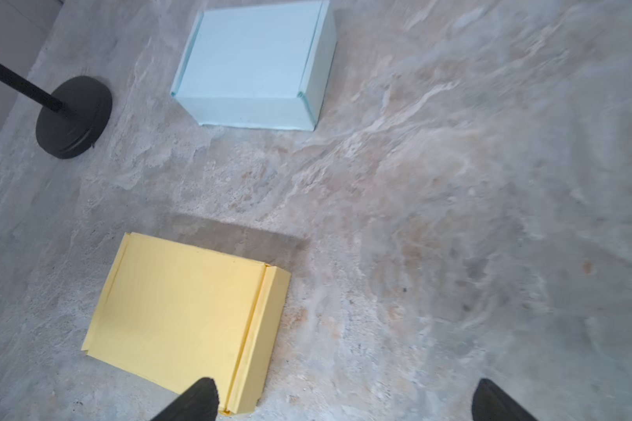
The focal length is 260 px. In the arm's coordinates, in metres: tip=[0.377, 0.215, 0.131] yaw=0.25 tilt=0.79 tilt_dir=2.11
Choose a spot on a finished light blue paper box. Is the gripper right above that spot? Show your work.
Finished light blue paper box: pixel (252, 73)
Spot straight below the gripper: (379, 355)
Offset right in the image ≈ -0.104 m
Offset up in the image ≈ 0.242 m
Image right, in the arm's axes = (cos(yaw), sin(yaw)) = (cos(0.25), sin(0.25)) = (0.969, 0.247)
Image up, in the arm's axes = (-sin(yaw), cos(yaw)) = (-0.247, 0.969)
Move = offset right · image right + offset up · image up = -0.104 · (0.969, 0.247) + 0.242 · (-0.247, 0.969) = (-0.161, 0.209) m
Goal = tip + move = (0.377, 0.215) + (-0.161, 0.209) = (0.216, 0.424) m
Length of the move = √((-0.161)² + 0.209²) = 0.264 m
Lined up (within 0.02 m)? 0.264 ≥ 0.02, so no
